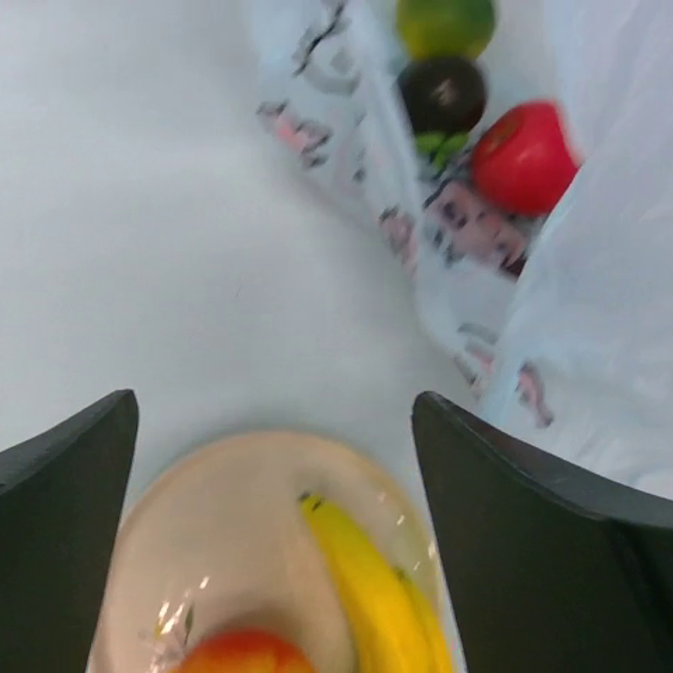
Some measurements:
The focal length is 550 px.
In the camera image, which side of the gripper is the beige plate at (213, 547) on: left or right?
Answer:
Left
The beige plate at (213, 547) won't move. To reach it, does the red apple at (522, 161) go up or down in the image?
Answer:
Down
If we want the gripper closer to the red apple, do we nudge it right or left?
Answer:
Right
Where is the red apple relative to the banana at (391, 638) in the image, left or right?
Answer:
Right
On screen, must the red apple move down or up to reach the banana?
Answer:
Down
